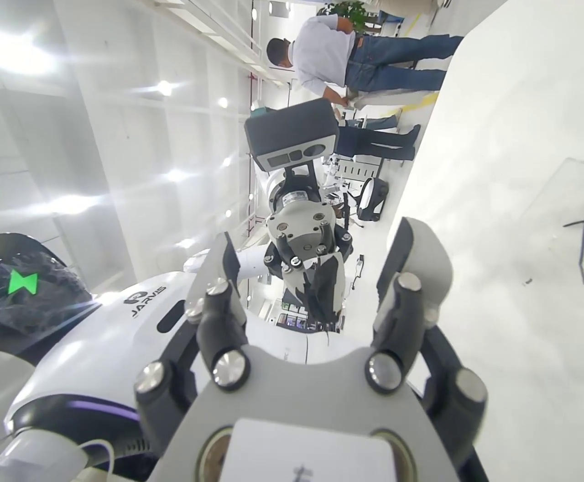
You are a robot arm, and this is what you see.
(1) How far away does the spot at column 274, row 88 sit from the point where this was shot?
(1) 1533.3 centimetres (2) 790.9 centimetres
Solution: 2
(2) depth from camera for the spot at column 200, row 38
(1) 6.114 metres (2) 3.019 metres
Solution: 1
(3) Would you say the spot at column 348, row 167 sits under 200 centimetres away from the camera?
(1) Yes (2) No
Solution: 2
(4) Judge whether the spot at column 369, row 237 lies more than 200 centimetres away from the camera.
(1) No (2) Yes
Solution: 2
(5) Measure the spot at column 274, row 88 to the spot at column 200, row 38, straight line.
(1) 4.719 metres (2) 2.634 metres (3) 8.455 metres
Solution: 2
